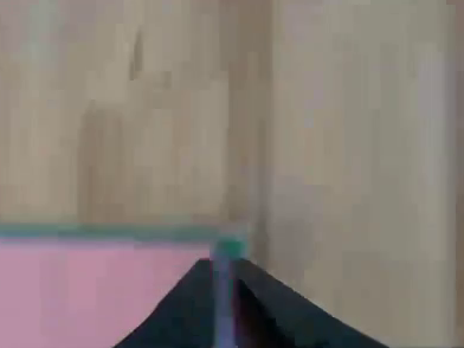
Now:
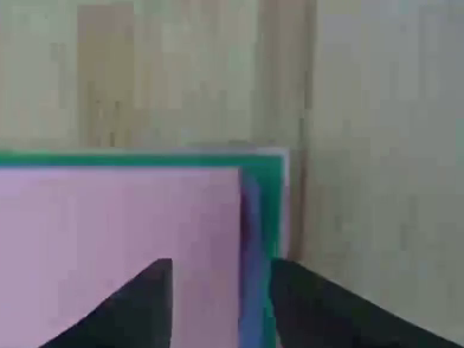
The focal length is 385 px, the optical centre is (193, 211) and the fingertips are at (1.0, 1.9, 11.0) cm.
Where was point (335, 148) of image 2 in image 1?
[288, 219]
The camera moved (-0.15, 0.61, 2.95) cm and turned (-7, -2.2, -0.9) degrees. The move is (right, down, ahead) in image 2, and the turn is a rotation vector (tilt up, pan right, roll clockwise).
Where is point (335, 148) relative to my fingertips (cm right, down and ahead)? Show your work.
Same point in image 1: (288, 219)
Lens distortion: small
With the camera's turn undone = (288, 219) rotated by (7, 2.2, 0.9) degrees = (305, 173)
Disparity in x = 305 − 335 = -30 px
Pixels from centre = 305 − 193 = 112 px
Depth = (focal length × move right − pixels from centre × move ahead) ÷ disparity = (385 × (-0.15) − 112 × 2.95) ÷ (-30) = (-57.75 − 330.4) ÷ (-30) = -388.15 ÷ (-30) = 12.9 cm
Right of the camera = (x − centre x) × depth ÷ focal length = (335 − 193) × 12.9 ÷ 385 = 4.8 cm
Down from the camera = (y − centre y) × depth ÷ focal length = (148 − 211) × 12.9 ÷ 385 = -2.1 cm
From the fingertips = (right, down, depth) − fingertips = (4.8, -2.1, 12.9) − (1.0, 1.9, 11.0) = (3.8, -4.0, 1.9) cm
Is that point where the fingertips would close? no
